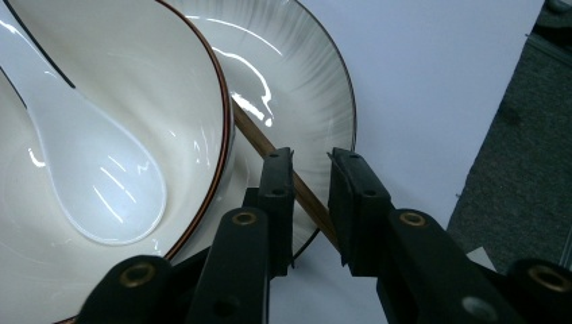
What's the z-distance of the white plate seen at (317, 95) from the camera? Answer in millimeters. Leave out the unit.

153

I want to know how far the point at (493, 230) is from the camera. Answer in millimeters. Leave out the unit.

733

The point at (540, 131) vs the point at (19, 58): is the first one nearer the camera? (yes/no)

No

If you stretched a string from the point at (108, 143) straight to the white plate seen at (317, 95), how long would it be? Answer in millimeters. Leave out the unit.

101

